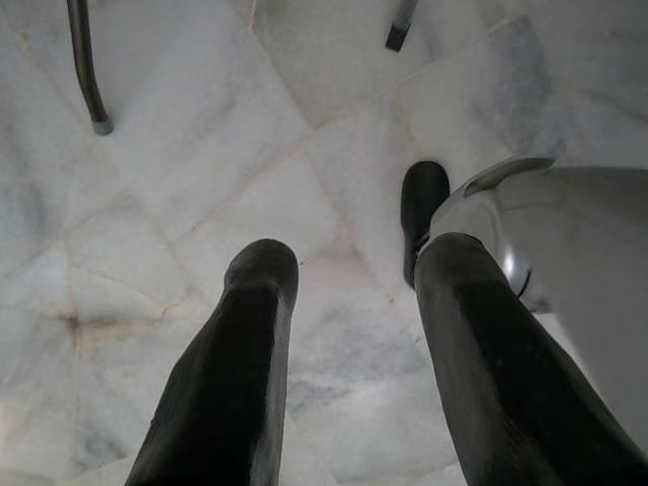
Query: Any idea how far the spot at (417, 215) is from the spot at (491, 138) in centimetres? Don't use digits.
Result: fifteen centimetres
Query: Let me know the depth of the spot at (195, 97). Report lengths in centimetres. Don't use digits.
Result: fifty-seven centimetres
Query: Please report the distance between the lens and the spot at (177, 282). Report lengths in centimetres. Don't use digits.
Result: sixty-three centimetres
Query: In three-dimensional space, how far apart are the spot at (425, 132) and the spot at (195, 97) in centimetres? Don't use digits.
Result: thirty-three centimetres
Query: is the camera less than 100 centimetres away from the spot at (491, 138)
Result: yes
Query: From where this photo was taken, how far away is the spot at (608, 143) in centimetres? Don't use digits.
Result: fifty-five centimetres
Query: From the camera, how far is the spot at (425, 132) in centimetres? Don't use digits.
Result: fifty-six centimetres
